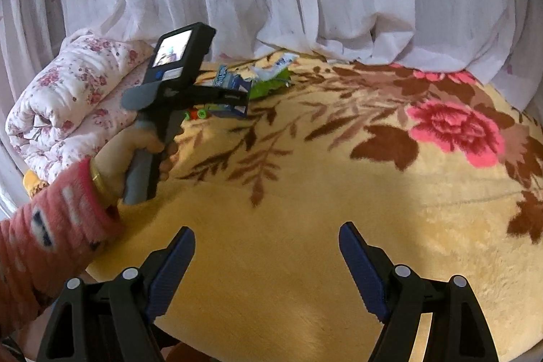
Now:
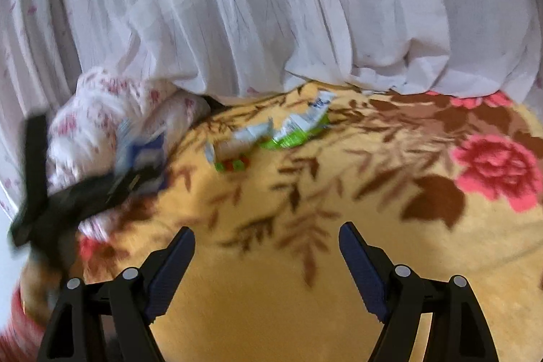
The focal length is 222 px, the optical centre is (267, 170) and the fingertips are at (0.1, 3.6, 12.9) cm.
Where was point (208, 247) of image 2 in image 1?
[167, 180]
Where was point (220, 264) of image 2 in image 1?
[176, 192]
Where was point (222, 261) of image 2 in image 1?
[178, 190]
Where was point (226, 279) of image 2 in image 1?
[179, 203]
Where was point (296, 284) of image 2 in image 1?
[243, 205]
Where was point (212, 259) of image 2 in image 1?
[170, 190]
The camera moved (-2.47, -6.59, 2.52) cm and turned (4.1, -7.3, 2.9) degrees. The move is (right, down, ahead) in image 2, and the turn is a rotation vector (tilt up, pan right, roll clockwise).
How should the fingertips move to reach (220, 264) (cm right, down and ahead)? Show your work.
Same point in image 1: (176, 192)
Lens distortion: too large to triangulate
Depth ≈ 26.2 cm
Right of the camera ≈ -6.0 cm
Down from the camera ≈ 12.0 cm
From the fingertips = (right, down, depth) - fingertips = (-6.0, 12.0, 26.2) - (0.1, 3.6, 12.9) = (-6.1, 8.4, 13.3) cm
Between the fingers? no
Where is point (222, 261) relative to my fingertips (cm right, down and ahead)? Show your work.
Same point in image 1: (178, 190)
Lens distortion: too large to triangulate
Depth ≈ 26.5 cm
Right of the camera ≈ -5.7 cm
Down from the camera ≈ 11.6 cm
From the fingertips = (right, down, depth) - fingertips = (-5.7, 11.6, 26.5) - (0.1, 3.6, 12.9) = (-5.8, 8.0, 13.6) cm
Between the fingers? no
